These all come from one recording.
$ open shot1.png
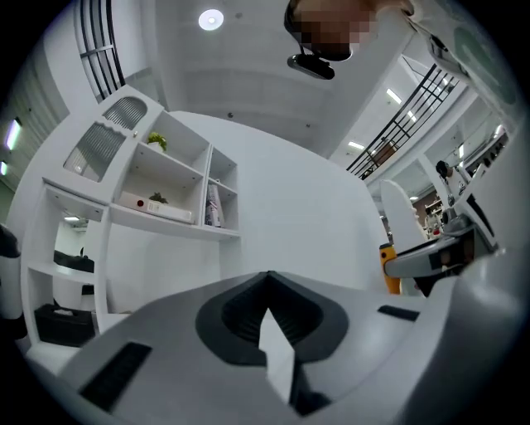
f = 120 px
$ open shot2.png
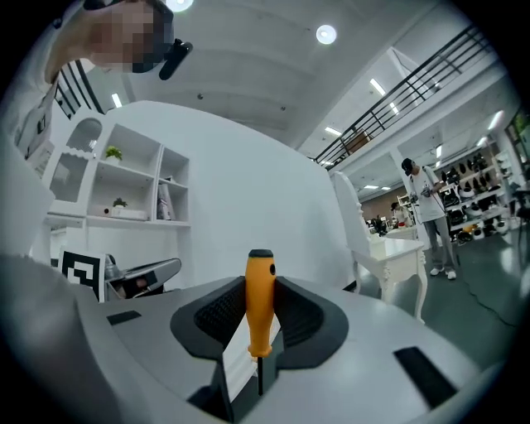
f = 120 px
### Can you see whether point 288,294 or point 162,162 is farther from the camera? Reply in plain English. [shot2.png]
Between point 162,162 and point 288,294, the one that lies farther from the camera is point 162,162.

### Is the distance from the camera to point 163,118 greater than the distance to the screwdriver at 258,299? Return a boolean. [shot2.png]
True

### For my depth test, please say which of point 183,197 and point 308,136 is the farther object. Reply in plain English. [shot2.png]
Checking point 183,197 against point 308,136, the farther from the camera turns out to be point 308,136.

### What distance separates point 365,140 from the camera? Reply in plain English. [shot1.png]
The camera sees point 365,140 at a depth of 13.8 feet.

